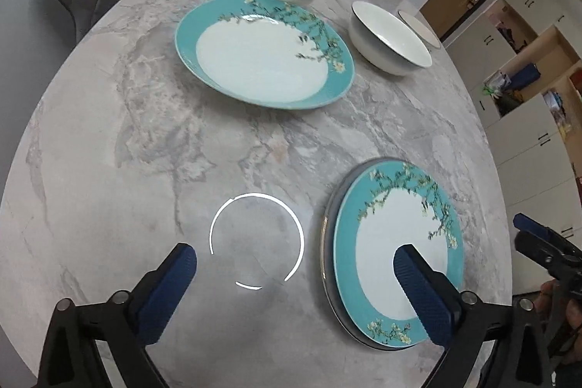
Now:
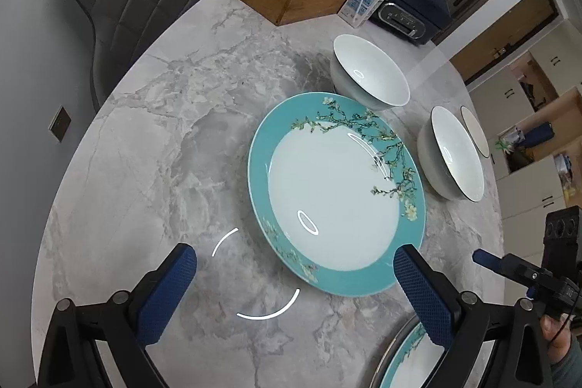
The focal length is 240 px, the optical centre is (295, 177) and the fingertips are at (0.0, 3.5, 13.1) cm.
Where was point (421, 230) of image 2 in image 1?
[351, 78]
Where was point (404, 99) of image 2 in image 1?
out of view
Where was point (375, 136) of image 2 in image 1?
[297, 21]
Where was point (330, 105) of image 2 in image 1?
[251, 3]
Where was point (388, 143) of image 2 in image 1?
[309, 24]
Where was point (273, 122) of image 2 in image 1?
[201, 14]
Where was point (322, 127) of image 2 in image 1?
[247, 20]
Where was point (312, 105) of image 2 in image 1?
[234, 4]
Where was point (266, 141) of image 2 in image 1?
[192, 26]
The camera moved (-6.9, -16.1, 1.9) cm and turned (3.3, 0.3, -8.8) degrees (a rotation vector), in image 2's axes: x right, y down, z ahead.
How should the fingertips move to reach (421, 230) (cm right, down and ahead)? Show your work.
Same point in image 1: (351, 78)
Lens distortion: too large to triangulate
Depth ≈ 26.6 cm
Right of the camera ≈ 15.8 cm
Down from the camera ≈ 6.7 cm
From the fingertips = (right, down, depth) − fingertips = (15.8, 6.7, 26.6) − (0.0, 3.5, 13.1) = (15.8, 3.2, 13.5) cm
If I closed now, would that point be between the fingertips? no
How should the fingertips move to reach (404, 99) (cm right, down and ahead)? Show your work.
Same point in image 1: out of view, so can't triangulate
Depth ≈ 29.2 cm
Right of the camera ≈ 14.8 cm
Down from the camera ≈ -10.7 cm
From the fingertips = (right, down, depth) − fingertips = (14.8, -10.7, 29.2) − (0.0, 3.5, 13.1) = (14.8, -14.2, 16.1) cm
If I closed now, would that point be between the fingertips? no
